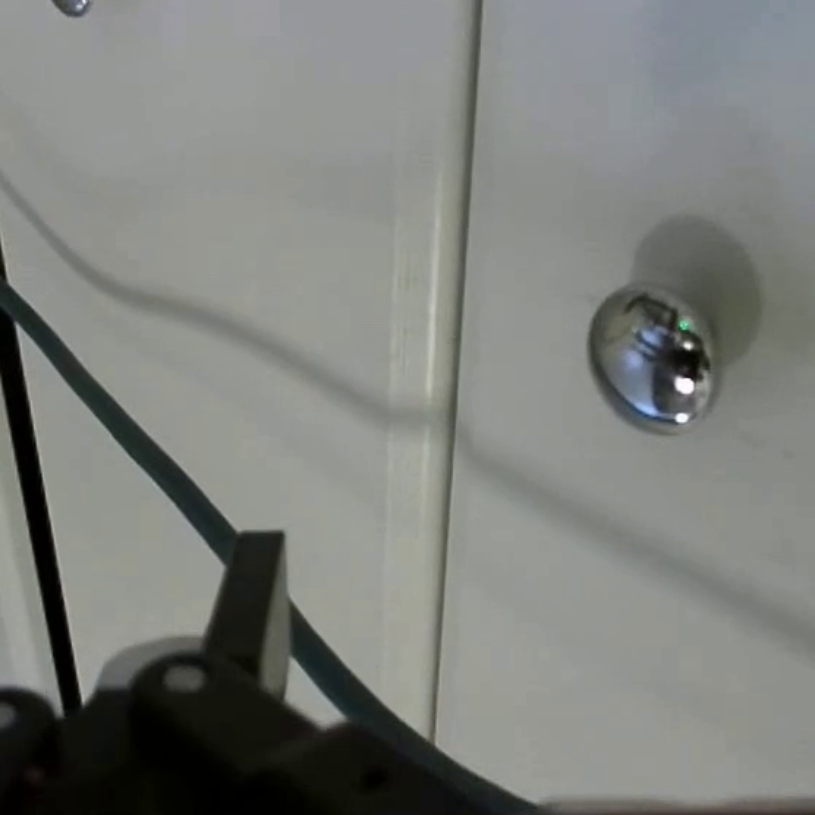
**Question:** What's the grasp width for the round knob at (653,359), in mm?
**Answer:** 27 mm or so.

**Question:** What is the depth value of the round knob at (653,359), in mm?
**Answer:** It's roughly 223 mm from the lens.

